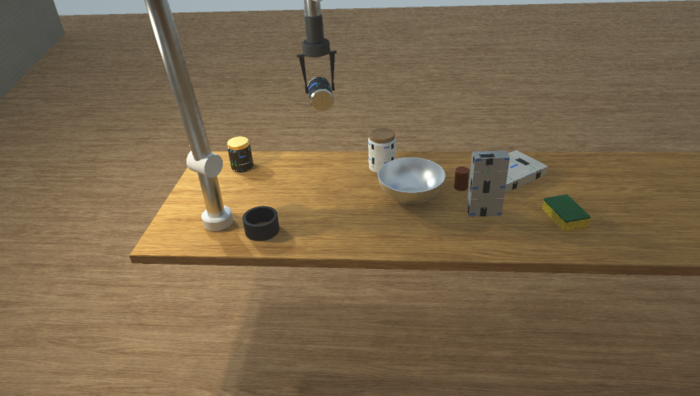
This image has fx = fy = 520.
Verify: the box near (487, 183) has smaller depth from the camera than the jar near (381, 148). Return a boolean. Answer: true
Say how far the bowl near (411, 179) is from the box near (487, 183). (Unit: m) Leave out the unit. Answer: 0.3
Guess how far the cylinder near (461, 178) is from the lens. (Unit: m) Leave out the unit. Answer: 1.5
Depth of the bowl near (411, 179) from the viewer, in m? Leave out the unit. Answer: 1.6
